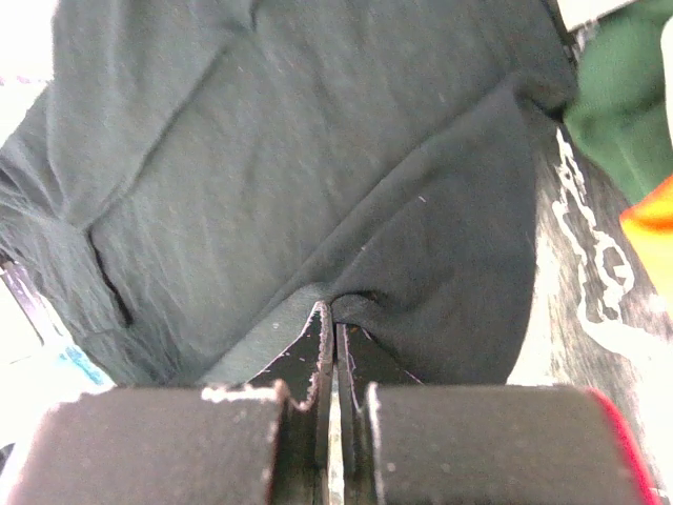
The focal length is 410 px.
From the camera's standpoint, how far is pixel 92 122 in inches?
13.03

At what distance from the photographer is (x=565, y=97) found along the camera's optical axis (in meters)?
0.149

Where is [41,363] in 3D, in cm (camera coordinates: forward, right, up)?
(75.2, -55.3, -19.7)

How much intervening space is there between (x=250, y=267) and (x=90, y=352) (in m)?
0.460

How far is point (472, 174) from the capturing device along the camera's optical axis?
7.14 inches

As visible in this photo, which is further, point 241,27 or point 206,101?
point 206,101

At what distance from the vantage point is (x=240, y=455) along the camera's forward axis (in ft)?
0.100

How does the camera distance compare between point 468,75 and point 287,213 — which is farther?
point 287,213

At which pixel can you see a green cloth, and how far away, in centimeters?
[620,95], 12.9 centimeters

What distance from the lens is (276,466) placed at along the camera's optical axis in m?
0.037

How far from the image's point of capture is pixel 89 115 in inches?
12.92

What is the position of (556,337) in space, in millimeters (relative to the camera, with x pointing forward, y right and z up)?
(199, 105, -39)

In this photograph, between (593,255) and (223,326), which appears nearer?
(593,255)

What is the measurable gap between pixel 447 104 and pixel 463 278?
0.252 feet

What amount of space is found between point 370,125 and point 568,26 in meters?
0.090

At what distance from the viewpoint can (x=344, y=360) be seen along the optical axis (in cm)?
9.2

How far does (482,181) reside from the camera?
7.13 inches

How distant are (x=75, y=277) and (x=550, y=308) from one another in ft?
1.744
